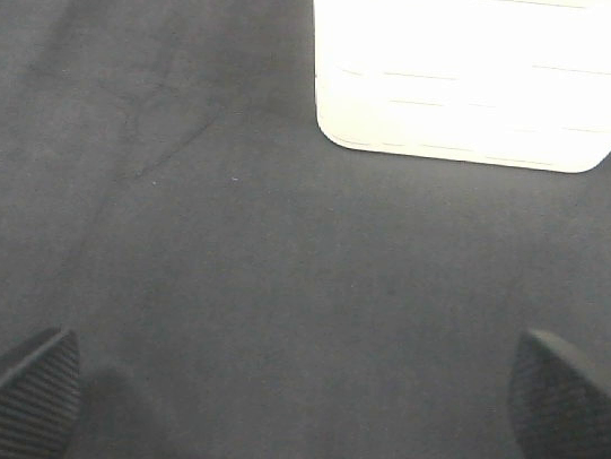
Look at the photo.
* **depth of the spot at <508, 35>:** 31 cm
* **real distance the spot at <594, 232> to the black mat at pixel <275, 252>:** 22 cm
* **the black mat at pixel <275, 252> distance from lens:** 37 cm
